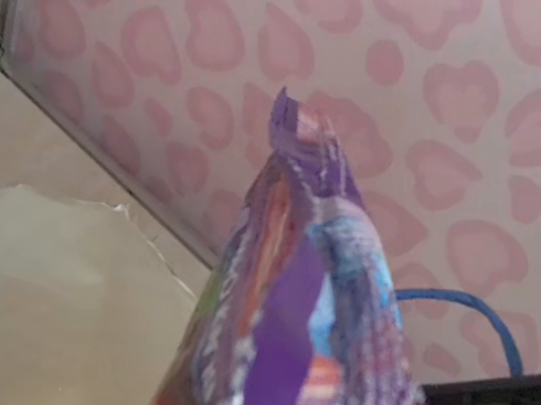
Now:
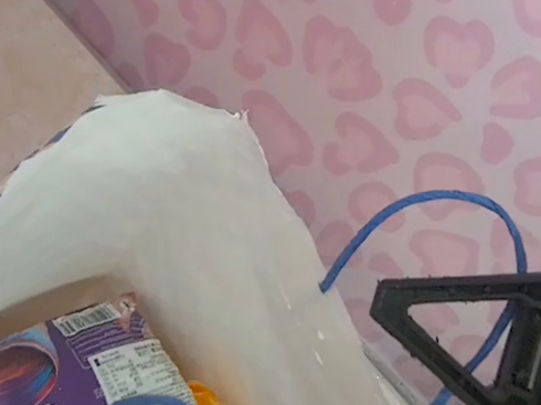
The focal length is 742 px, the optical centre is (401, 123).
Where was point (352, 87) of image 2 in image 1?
[364, 162]
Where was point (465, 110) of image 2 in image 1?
[484, 166]
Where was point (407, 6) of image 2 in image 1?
[400, 61]
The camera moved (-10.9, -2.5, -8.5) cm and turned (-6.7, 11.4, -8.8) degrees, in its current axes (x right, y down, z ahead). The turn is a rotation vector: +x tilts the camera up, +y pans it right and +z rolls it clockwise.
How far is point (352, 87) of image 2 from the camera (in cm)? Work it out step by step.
In image 1: (364, 162)
Lens distortion: small
With the camera's turn undone = (364, 162) rotated by (6.7, -11.4, 8.8) degrees = (214, 57)
Shift in x = 214 − 352 = -138 px
Pixels from centre = 214 − 401 = -187 px
Depth = (focal length × move right − pixels from centre × move ahead) / shift = (742 × (-10.9) − (-187) × (-8.5)) / (-138) = (-8087.8 − 1589.5) / (-138) = -9677.3 / (-138) = 70.1 cm
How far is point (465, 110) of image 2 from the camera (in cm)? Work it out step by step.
In image 1: (484, 166)
Lens distortion: small
With the camera's turn undone = (484, 166) rotated by (6.7, -11.4, 8.8) degrees = (335, 80)
Shift in x = 335 − 465 = -130 px
Pixels from centre = 335 − 401 = -66 px
Depth = (focal length × move right − pixels from centre × move ahead) / shift = (742 × (-10.9) − (-66) × (-8.5)) / (-130) = (-8087.8 − 561) / (-130) = -8648.8 / (-130) = 66.5 cm
